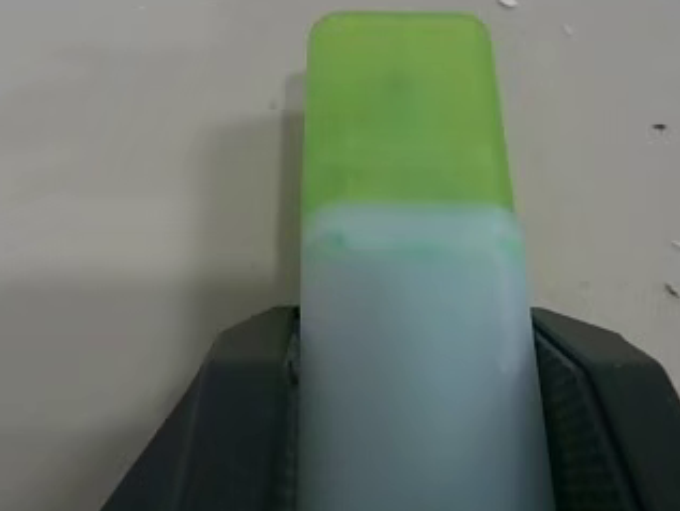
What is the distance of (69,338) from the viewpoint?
0.112 metres

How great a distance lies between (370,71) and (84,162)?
4.6cm

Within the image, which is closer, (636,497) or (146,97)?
(636,497)

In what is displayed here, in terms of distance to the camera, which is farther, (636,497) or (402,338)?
(402,338)

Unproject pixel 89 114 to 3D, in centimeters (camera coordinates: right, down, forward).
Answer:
(-3.9, -2.2, 13.3)

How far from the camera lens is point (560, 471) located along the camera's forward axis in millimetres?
78

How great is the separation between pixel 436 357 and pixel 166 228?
51mm

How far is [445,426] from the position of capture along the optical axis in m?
0.081

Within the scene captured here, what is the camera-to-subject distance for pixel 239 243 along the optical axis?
0.118 m

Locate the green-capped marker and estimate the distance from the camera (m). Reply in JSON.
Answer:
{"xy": [408, 389], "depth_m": 0.083}

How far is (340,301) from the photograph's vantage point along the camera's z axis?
0.299ft

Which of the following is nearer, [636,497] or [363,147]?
[636,497]

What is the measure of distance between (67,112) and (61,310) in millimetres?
35

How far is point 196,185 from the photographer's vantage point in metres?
0.124

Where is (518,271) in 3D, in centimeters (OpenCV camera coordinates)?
(2.0, 0.2, 9.4)

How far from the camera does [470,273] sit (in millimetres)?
91

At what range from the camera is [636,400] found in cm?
7.2

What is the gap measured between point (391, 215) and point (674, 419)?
0.040 meters
